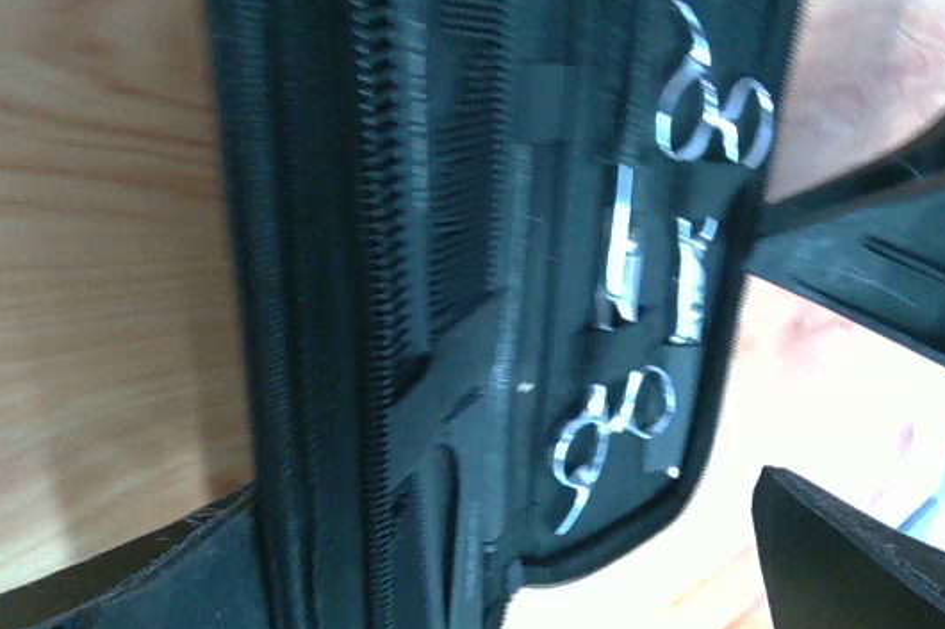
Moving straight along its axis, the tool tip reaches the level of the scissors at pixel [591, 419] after 2.5 in.
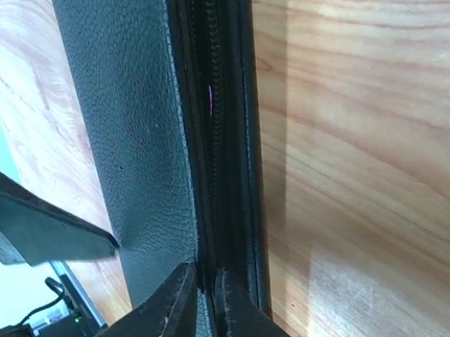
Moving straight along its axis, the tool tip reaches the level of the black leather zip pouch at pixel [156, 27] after 2.1 in.
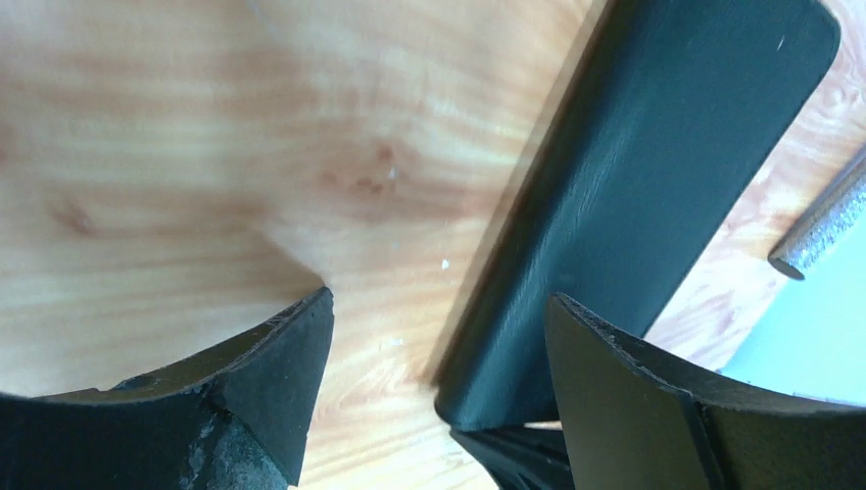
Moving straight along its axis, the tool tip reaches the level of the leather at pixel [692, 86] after 3.4 in.
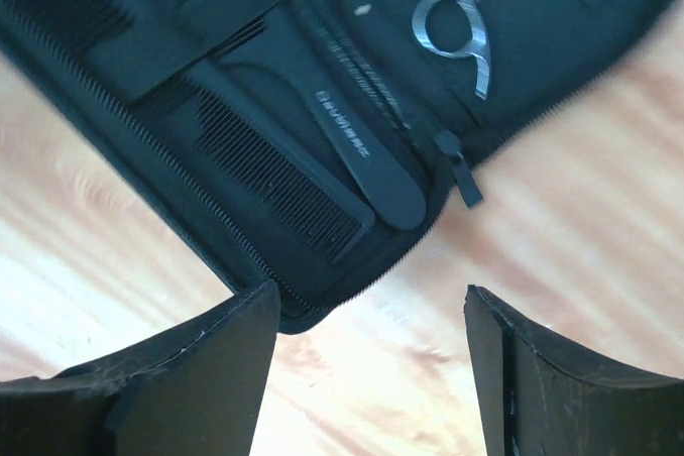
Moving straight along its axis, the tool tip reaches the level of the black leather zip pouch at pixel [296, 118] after 2.7 in.
